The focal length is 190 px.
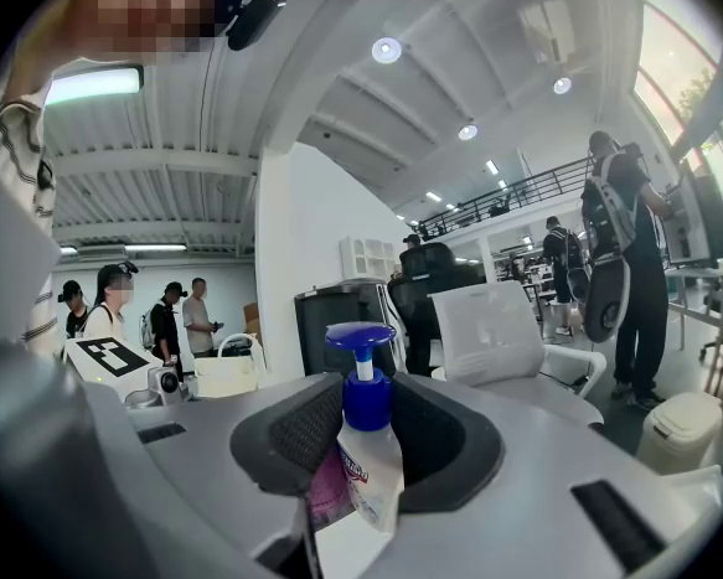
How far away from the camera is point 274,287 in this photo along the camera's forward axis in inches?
51.23

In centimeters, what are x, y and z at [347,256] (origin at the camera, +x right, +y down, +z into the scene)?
(-19.7, -48.1, 267.3)

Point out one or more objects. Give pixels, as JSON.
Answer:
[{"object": "upright soap dispenser", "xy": [371, 458]}]

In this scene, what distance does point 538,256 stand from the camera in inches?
157.93

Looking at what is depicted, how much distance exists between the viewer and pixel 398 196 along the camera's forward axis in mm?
6573

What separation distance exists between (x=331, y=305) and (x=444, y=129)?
22.010 feet

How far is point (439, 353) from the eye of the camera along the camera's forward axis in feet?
3.080

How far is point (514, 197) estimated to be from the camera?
4.094m

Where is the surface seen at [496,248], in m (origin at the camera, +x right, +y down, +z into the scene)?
(4.158, -1.241, 4.961)

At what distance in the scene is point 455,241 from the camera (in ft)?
17.257

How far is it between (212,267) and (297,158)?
2.900m

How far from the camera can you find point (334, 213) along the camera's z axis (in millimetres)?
2738

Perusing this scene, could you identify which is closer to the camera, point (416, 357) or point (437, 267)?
point (437, 267)

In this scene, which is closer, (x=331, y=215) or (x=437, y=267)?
(x=437, y=267)

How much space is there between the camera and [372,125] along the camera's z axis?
14.327 feet

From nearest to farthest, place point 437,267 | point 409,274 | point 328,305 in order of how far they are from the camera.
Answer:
point 437,267 < point 409,274 < point 328,305

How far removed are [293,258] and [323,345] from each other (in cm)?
70.1

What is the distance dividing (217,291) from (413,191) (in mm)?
6680
